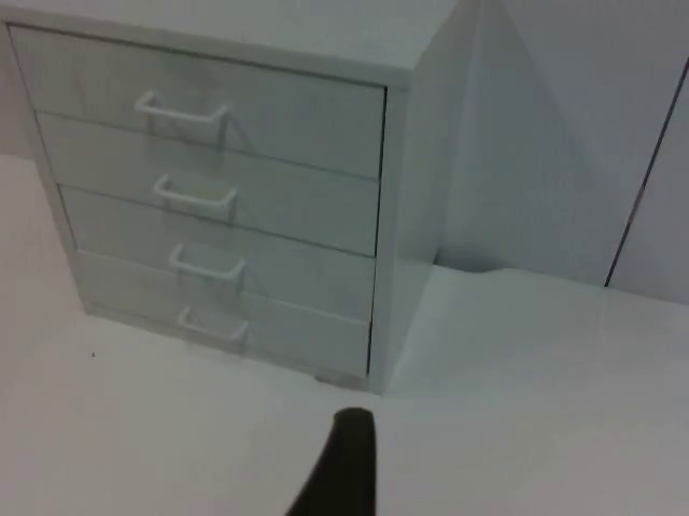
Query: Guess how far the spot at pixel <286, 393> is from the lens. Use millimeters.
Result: The depth is 654 millimeters.
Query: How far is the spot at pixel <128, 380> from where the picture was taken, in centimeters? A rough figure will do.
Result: The spot at pixel <128, 380> sits about 66 centimeters away.
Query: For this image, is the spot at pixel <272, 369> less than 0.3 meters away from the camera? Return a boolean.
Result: false
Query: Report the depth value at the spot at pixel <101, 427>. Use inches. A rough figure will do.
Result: Estimated at 24 inches.
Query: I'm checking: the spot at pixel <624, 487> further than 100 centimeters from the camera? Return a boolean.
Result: false
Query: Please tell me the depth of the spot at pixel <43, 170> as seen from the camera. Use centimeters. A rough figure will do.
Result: 61 centimeters, roughly.
